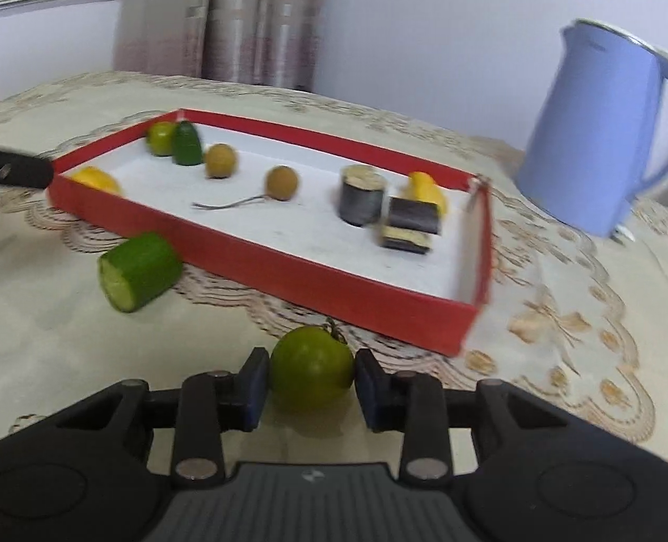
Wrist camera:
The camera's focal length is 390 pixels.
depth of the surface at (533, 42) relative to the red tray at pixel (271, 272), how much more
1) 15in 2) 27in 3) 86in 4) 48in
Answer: 2)
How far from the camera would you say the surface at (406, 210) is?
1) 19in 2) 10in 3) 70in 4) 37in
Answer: 2)
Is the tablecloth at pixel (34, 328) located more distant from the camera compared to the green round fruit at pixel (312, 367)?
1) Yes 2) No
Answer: 1)
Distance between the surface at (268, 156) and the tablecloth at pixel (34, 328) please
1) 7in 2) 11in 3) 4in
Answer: 2)
